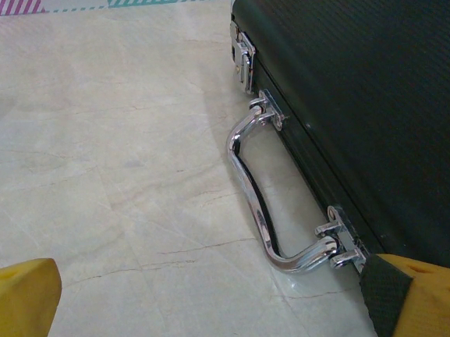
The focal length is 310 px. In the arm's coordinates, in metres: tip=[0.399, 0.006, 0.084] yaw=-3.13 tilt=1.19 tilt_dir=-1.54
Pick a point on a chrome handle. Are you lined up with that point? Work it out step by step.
Chrome handle: at (260, 204)
Going straight down, the gripper lands at: (219, 331)
Gap right in the image ≈ 0.027 m
Gap up in the image ≈ 0.066 m
Image right, in the arm's axes = (cos(yaw), sin(yaw)) = (cos(-3.13), sin(-3.13)) = (-1.000, -0.012)
Image up, in the arm's axes = (-sin(yaw), cos(yaw)) = (0.012, -1.000)
Move = gap right × image right + gap up × image up = 0.027 × (-1.000, -0.012) + 0.066 × (0.012, -1.000) = (-0.026, -0.066) m
Goal = tip + move = (0.399, 0.006) + (-0.026, -0.066) = (0.373, -0.060) m
Distance to move = √((-0.026)² + (-0.066)²) = 0.071 m
Lined up (within 0.02 m)? 0.071 ≥ 0.02, so no
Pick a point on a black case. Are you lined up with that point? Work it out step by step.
Black case: at (366, 87)
Going straight down, the gripper lands at: (219, 331)
Gap right in the image ≈ 0.077 m
Gap up in the image ≈ 0.091 m
Image right, in the arm's axes = (cos(yaw), sin(yaw)) = (cos(-3.13), sin(-3.13)) = (-1.000, -0.012)
Image up, in the arm's axes = (-sin(yaw), cos(yaw)) = (0.012, -1.000)
Move = gap right × image right + gap up × image up = 0.077 × (-1.000, -0.012) + 0.091 × (0.012, -1.000) = (-0.076, -0.092) m
Goal = tip + move = (0.399, 0.006) + (-0.076, -0.092) = (0.323, -0.086) m
Distance to move = √((-0.076)² + (-0.092)²) = 0.119 m
Lined up (within 0.02 m)? 0.119 ≥ 0.02, so no
